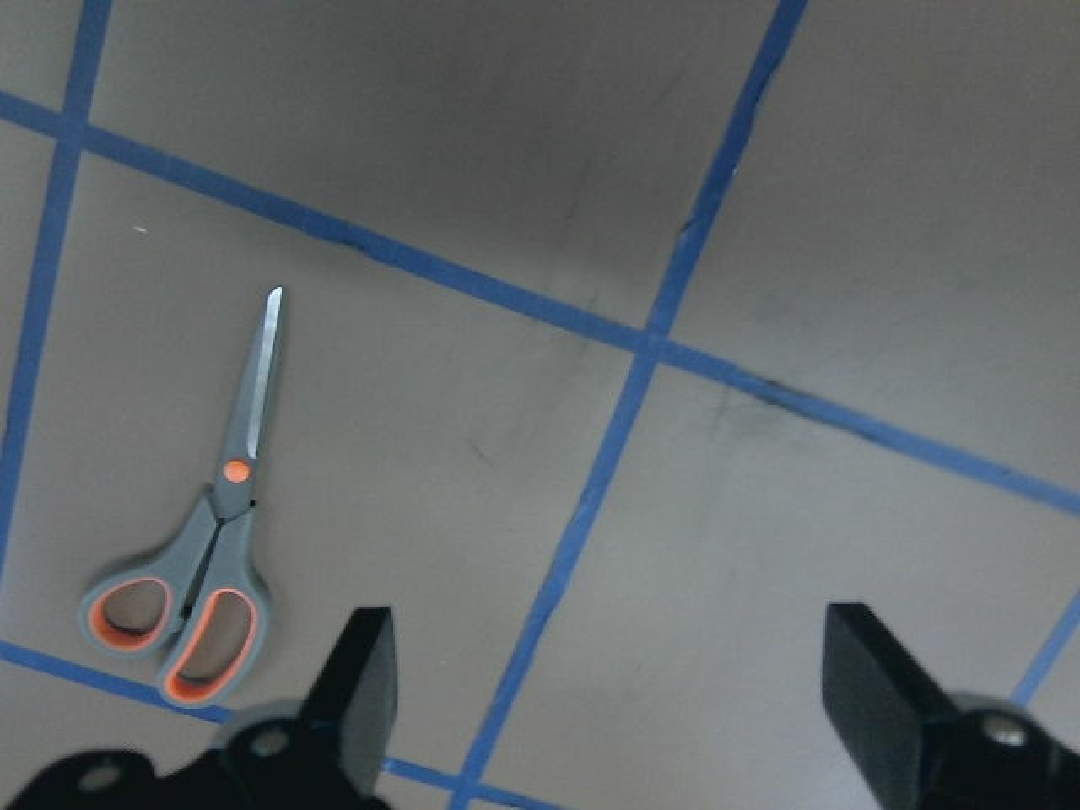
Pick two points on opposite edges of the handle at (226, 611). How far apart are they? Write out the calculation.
True span ≈ 3.3 cm
Opposite edges: (198, 600), (267, 628)
Apparent span = √((267 − 198)² + (628 − 600)²) = 74 px
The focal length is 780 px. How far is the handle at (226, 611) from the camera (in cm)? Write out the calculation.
Distance = focal length × true span / apparent span = 780 × 3.3 / 74 = 34.8 cm
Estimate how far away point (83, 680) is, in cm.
36.7
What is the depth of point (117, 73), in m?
0.296
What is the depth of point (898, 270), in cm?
32.2
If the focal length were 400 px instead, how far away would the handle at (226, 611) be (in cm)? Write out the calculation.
Distance = focal length × true span / apparent span = 400 × 3.3 / 74 = 17.8 cm
